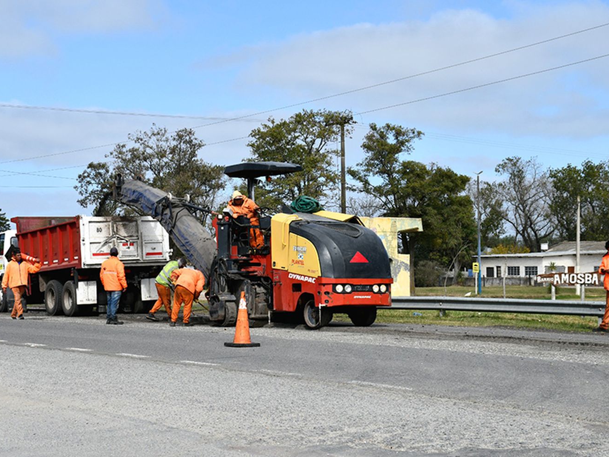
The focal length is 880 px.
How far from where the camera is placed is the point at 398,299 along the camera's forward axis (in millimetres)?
22277

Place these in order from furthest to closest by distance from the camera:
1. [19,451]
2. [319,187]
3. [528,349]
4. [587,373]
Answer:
1. [319,187]
2. [528,349]
3. [587,373]
4. [19,451]

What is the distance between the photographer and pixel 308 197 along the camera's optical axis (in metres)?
19.5

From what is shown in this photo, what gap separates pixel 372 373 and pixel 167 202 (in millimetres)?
12667

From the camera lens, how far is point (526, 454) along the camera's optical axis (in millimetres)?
6477

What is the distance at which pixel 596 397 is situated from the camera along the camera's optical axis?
8.87 meters

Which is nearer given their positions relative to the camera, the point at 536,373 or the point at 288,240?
the point at 536,373

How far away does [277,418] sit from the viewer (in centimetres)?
787

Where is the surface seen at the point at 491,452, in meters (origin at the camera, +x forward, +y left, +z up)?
(6.55, -1.39, -1.66)

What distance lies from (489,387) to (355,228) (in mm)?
8861

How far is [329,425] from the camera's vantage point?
7.55 metres

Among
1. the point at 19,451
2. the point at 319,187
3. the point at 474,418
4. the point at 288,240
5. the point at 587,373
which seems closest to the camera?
the point at 19,451

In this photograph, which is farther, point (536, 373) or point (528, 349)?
point (528, 349)

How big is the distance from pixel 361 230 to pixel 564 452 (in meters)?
11.8

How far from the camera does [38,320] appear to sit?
22.0m

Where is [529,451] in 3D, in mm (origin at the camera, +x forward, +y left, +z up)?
(6564, -1670, -1655)

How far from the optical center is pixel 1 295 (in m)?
27.8

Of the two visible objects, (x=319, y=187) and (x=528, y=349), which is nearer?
(x=528, y=349)

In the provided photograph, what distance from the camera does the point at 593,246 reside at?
7328cm

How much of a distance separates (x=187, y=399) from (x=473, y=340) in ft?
22.2

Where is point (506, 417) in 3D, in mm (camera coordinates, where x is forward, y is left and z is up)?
(7855, -1794, -1677)

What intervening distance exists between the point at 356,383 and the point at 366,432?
8.69 ft

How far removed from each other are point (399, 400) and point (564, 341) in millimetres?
6085
